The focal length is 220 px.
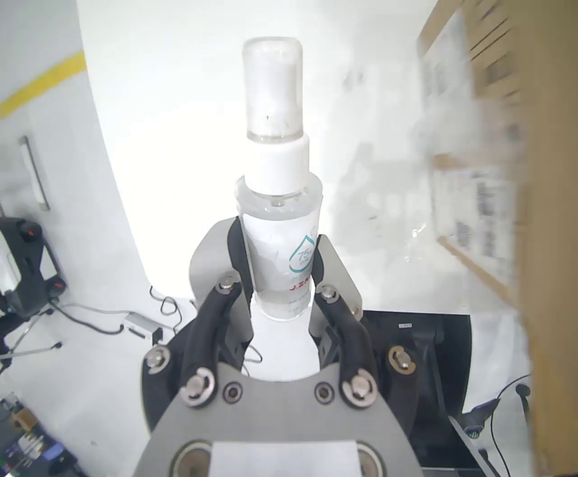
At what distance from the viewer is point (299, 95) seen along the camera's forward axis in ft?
0.25

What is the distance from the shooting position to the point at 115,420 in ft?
6.62

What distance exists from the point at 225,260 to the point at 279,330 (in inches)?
45.82

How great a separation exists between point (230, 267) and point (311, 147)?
0.23 m

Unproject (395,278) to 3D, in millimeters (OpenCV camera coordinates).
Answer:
(166, 54, 311)

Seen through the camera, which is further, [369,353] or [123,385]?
[123,385]

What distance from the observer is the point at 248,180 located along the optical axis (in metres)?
0.09

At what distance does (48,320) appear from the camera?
1749 millimetres

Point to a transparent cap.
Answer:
[273,90]

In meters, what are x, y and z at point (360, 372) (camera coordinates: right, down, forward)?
(0.023, 0.039, 0.062)

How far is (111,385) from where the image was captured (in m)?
1.81

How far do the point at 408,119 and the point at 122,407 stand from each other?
2.89m

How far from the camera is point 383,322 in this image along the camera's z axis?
0.75 meters

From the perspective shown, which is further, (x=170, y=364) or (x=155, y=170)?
(x=155, y=170)

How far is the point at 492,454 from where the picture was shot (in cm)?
103.6

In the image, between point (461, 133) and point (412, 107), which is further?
point (412, 107)

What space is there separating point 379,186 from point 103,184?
1.44 meters

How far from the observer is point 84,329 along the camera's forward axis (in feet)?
5.35
